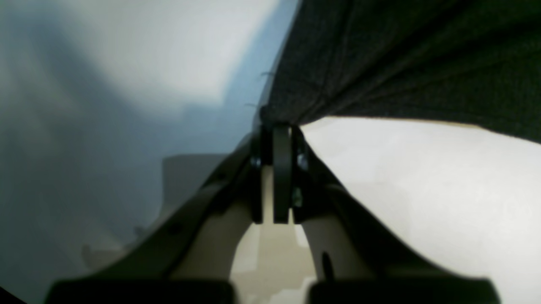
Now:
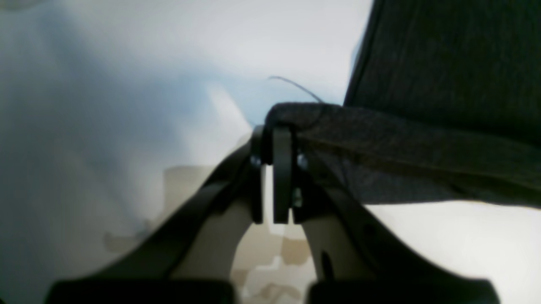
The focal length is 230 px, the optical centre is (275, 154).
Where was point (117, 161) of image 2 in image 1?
[11, 39]
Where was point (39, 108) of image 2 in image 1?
out of view
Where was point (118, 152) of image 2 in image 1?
[11, 26]
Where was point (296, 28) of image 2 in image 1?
out of view
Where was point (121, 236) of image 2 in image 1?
[31, 147]
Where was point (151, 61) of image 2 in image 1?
out of view
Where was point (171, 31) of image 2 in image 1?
out of view
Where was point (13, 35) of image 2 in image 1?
out of view
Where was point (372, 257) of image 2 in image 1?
on the gripper
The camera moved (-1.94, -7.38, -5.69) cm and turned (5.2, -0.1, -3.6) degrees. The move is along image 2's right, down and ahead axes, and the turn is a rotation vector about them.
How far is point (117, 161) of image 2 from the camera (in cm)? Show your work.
In image 1: (11, 39)
Lens distortion: too large to triangulate
Depth: about 19.9 cm
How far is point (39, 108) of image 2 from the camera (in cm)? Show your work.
In image 1: out of view, so can't triangulate
Depth: about 21.2 cm
